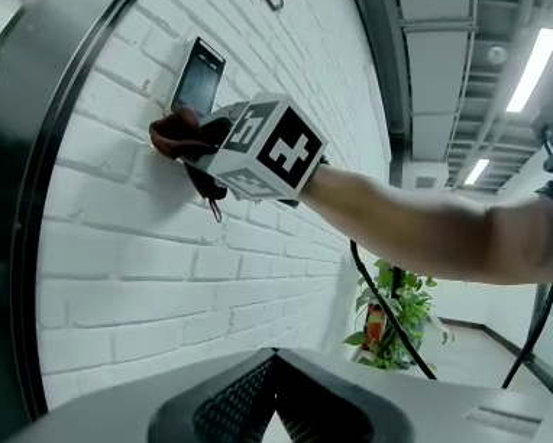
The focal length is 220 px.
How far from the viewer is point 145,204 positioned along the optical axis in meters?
0.286

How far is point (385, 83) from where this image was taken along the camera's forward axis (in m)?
2.495

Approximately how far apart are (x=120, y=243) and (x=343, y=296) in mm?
1340

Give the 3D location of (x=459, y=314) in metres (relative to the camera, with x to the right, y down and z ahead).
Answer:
(3.951, 1.907, 3.609)

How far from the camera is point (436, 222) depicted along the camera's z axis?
20.9 cm

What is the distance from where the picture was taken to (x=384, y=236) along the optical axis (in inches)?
9.19

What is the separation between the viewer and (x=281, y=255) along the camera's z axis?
620 millimetres

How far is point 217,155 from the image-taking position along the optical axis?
20.5cm

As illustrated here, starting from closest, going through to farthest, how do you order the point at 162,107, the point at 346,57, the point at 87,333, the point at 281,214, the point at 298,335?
the point at 87,333 < the point at 162,107 < the point at 281,214 < the point at 298,335 < the point at 346,57

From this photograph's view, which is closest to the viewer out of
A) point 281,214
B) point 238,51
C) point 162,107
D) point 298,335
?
point 162,107

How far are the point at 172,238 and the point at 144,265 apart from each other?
6.3 cm

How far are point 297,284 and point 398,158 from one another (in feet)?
12.877

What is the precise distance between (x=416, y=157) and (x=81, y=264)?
4.502m

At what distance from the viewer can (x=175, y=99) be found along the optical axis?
28.4 centimetres

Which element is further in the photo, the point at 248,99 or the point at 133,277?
the point at 248,99

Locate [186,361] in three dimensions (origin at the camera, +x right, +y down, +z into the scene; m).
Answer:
(-0.172, 0.260, 0.344)

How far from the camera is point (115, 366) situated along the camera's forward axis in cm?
23.3

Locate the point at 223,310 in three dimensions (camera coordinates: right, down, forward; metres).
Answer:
(-0.112, 0.187, 0.430)

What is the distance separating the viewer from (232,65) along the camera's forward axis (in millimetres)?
405

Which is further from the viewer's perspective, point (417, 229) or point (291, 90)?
point (291, 90)

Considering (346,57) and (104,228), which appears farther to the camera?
(346,57)

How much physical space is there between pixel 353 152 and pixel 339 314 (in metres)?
1.030

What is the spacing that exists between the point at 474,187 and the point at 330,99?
217.35 inches
